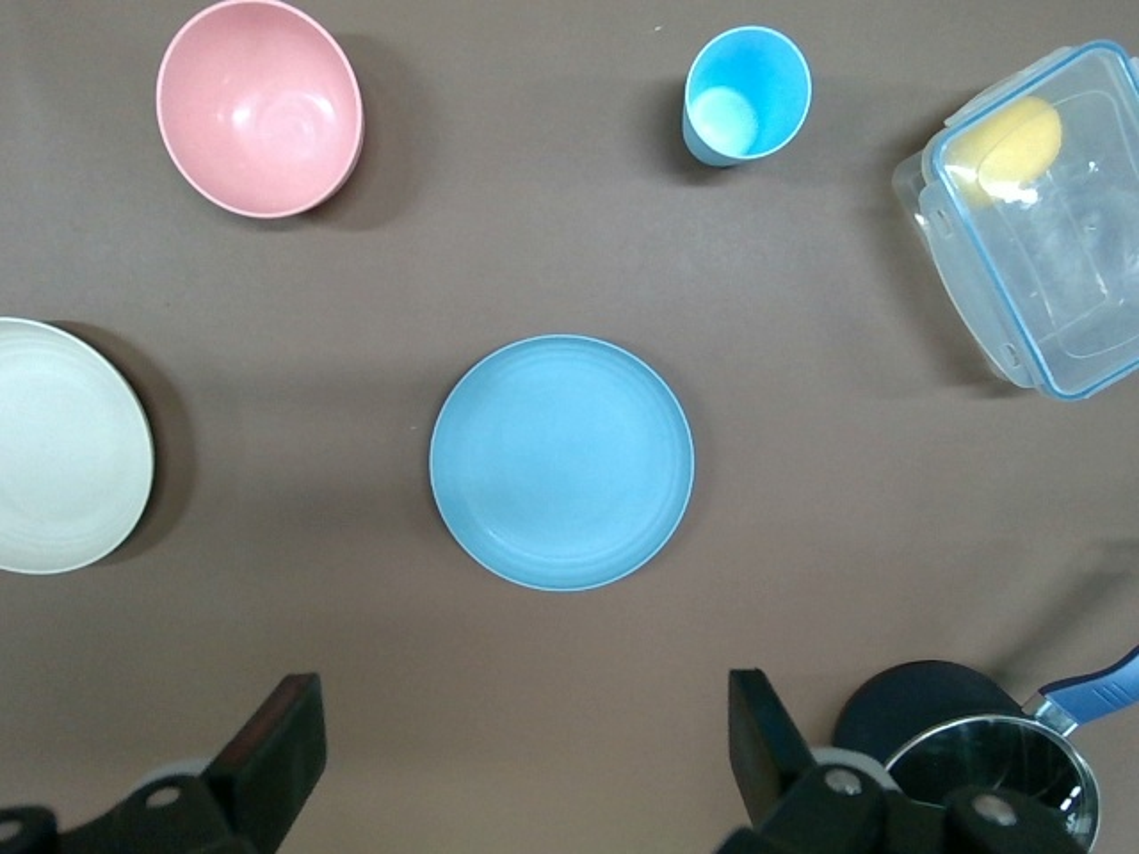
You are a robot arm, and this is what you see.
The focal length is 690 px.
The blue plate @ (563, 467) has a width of 202 millimeters.
